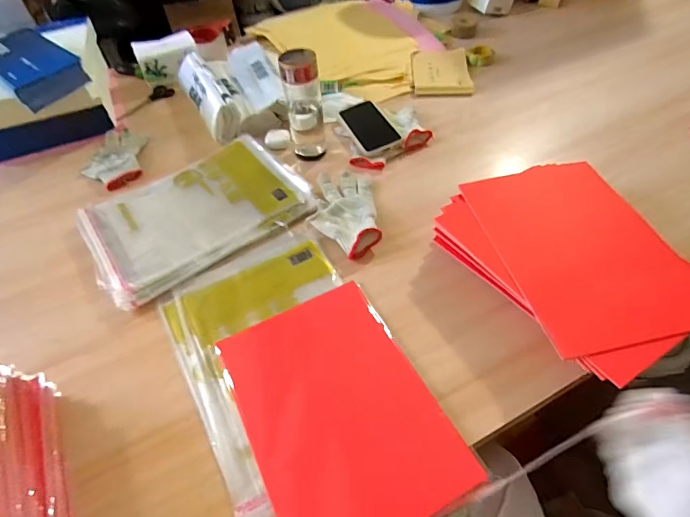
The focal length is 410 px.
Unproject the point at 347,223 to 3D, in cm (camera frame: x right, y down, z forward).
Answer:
(0.3, -5.7, 67.0)

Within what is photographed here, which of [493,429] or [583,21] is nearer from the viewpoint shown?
[493,429]

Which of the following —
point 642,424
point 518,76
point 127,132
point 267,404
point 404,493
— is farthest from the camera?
point 518,76

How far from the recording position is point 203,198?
0.72m

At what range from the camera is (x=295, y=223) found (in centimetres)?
66.4

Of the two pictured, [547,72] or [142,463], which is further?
[547,72]

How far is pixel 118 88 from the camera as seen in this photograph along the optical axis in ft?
3.35

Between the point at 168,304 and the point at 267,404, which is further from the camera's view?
the point at 168,304

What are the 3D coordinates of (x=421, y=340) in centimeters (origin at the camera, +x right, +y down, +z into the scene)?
(9.9, 10.7, 53.5)

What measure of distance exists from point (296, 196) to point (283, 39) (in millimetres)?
626

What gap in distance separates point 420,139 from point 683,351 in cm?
96.4

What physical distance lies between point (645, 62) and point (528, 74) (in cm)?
28.8

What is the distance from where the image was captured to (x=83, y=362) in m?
0.54

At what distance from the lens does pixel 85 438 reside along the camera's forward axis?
0.48 metres

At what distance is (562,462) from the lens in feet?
2.92

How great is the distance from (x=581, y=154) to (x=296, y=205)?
567 millimetres

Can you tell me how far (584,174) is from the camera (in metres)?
0.63

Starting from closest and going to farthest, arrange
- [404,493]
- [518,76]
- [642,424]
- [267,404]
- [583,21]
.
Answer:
[642,424] < [404,493] < [267,404] < [518,76] < [583,21]

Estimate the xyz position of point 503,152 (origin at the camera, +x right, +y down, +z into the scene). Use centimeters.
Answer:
(31.4, -21.0, 81.0)

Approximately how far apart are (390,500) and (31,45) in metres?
1.00

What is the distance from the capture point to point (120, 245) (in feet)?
2.14

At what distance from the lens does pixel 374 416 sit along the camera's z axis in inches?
19.02

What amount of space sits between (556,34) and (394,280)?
942mm
